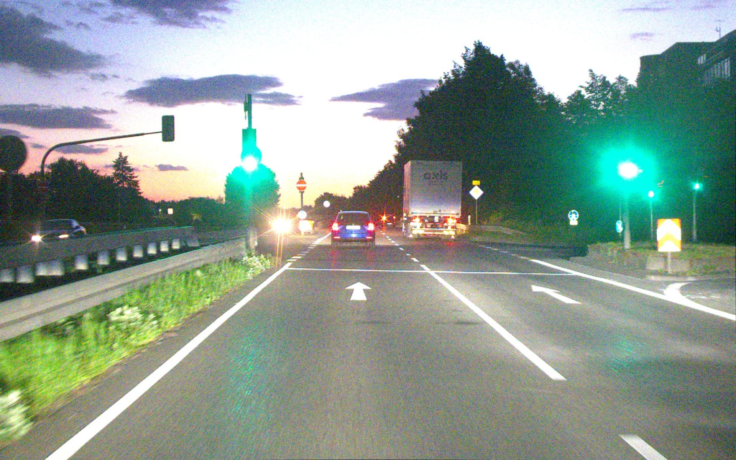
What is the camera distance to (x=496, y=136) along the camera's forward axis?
77.5 metres

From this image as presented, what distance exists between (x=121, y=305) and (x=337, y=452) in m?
7.70

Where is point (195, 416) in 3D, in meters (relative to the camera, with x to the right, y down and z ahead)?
(-1.24, 1.38, 9.57)

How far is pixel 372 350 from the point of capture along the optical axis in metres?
14.0

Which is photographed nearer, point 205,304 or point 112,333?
point 112,333

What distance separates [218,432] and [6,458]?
160cm

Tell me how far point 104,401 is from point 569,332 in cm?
778

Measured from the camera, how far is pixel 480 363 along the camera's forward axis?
12891mm

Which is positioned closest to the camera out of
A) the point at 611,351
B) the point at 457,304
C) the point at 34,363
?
the point at 34,363

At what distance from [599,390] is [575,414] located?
145 centimetres

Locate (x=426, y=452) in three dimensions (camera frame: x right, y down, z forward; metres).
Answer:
(0.39, 1.42, 8.27)

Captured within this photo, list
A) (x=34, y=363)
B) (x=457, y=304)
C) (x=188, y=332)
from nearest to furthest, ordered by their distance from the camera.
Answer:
1. (x=34, y=363)
2. (x=188, y=332)
3. (x=457, y=304)

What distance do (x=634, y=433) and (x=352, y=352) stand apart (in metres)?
5.02

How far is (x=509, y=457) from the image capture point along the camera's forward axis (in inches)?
319

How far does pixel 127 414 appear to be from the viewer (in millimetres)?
9543

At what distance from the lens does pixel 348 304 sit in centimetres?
2014

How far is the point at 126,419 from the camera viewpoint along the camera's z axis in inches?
366

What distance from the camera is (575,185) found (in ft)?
241

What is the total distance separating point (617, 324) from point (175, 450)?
10.5 m

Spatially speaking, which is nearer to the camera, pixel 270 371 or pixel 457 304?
pixel 270 371

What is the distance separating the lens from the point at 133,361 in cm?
1253

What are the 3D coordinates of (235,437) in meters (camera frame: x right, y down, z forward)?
(-0.86, 1.39, 8.66)

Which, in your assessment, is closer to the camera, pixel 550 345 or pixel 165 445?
pixel 165 445
